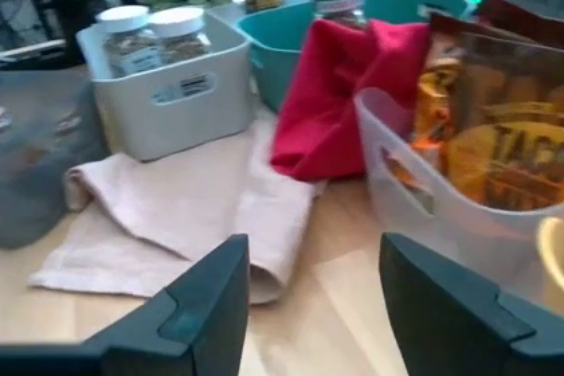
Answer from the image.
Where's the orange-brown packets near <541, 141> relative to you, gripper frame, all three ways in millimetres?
right 109 mm, then up 5 mm, then forward 90 mm

